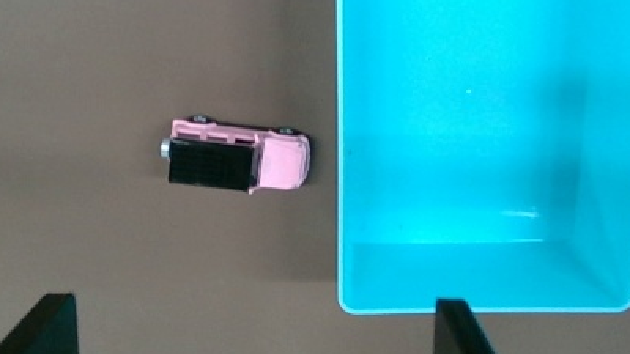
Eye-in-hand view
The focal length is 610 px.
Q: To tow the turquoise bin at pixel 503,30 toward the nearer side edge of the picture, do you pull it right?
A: yes
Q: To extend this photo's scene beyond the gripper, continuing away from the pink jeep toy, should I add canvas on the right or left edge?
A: right
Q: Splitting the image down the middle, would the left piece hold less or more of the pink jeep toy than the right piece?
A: more
